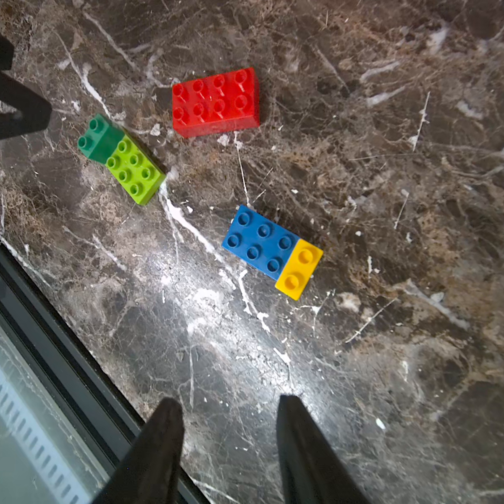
[request] by how far is the blue brick near (260, 242) above or below the gripper axis in the wrist cam image
[reply] 0.6 centimeters up relative to the gripper axis.
[request] Need depth of the yellow brick near (305, 256) from the camera.
[reply] The yellow brick near (305, 256) sits about 16.6 centimeters away.
[request] From where the fingers are now, what move reaches the lime-green brick near (131, 166)? Give all three directions.
[reply] 8.4 centimeters left, 4.1 centimeters up and 17.5 centimeters forward from the fingertips.
[request] The gripper needs to line up with the blue brick near (260, 242); what side-to-side move does that take?
[reply] It comes to 2.0 centimeters right.
